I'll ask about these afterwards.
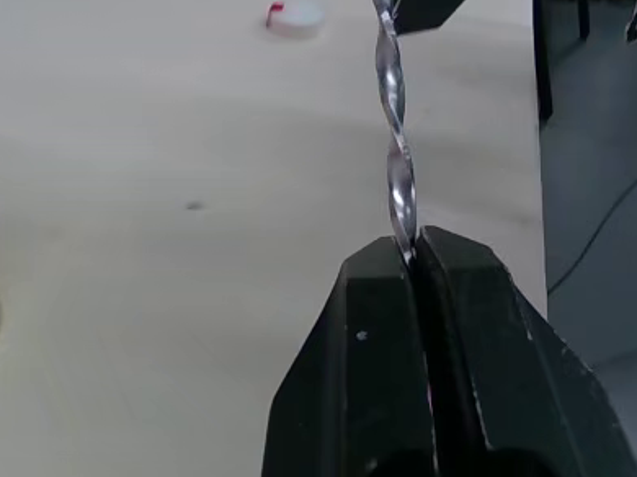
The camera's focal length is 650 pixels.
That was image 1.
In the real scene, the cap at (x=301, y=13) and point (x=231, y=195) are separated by 7in, point to point.
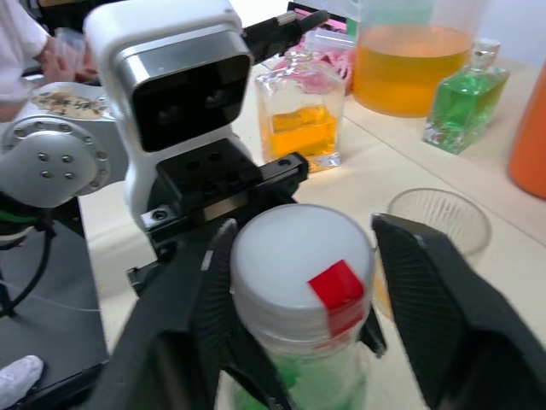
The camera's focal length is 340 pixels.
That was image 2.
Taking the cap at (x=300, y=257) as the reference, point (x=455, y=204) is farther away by 6in.
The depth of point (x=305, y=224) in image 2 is 4in.
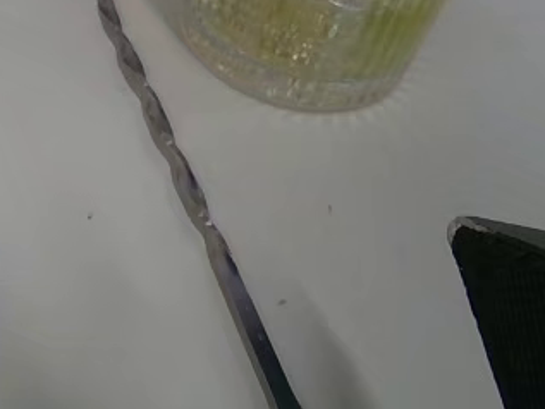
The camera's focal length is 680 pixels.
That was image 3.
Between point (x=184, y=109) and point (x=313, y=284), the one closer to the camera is point (x=313, y=284).
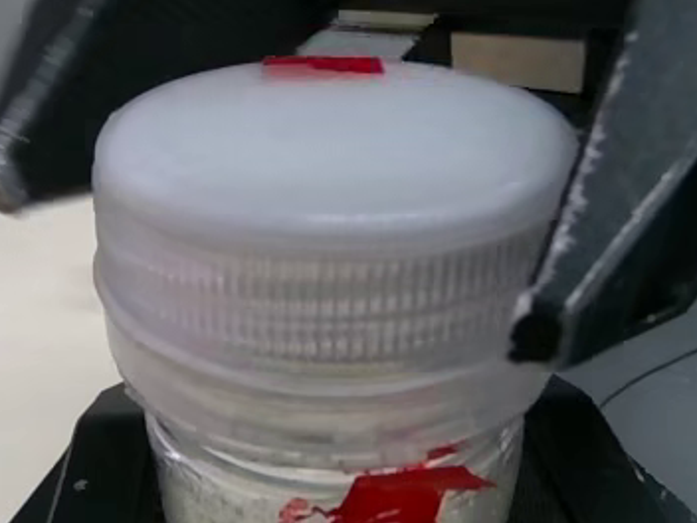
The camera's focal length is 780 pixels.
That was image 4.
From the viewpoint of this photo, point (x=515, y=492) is 3in away.
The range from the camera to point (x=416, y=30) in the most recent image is 4in.
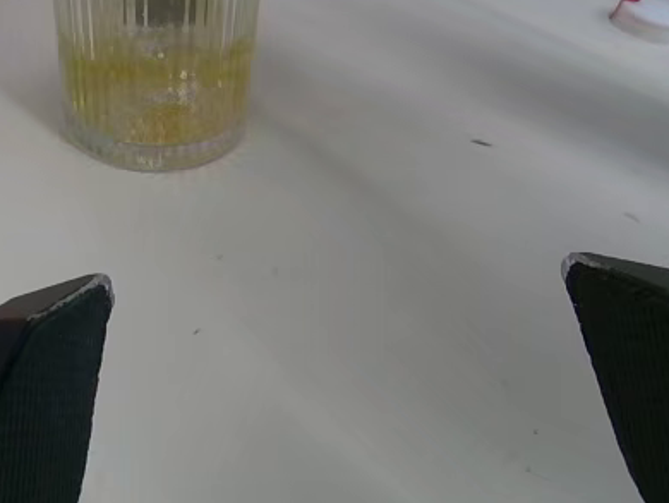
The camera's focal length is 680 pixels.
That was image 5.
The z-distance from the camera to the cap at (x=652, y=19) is 15in.
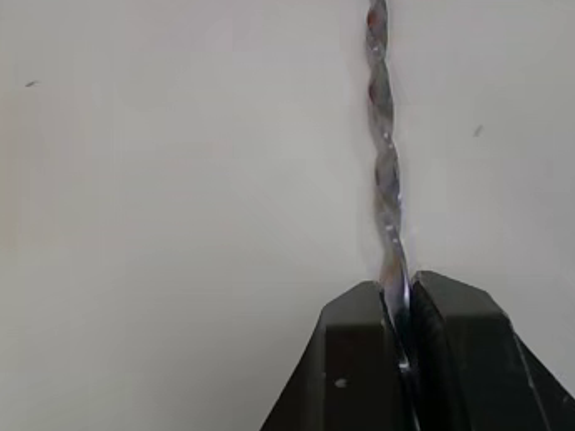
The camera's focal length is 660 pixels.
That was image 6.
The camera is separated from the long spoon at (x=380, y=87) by 5in.
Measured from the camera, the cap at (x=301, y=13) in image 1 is 16in away.
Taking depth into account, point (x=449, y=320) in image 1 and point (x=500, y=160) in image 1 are 11in apart.
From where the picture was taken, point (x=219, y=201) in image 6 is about 5in away.
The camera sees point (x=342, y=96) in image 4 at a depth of 3in.
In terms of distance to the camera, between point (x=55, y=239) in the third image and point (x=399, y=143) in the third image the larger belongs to point (x=399, y=143) in the third image.
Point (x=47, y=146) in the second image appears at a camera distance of 7in.
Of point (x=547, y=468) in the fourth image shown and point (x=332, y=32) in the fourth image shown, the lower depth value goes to point (x=547, y=468) in the fourth image shown.
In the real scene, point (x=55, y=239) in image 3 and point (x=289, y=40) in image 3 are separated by 3in, point to point.
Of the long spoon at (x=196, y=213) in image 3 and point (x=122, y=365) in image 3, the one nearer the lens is point (x=122, y=365) in image 3.
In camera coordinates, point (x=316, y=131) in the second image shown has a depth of 15in.
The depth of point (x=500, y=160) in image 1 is 13in.
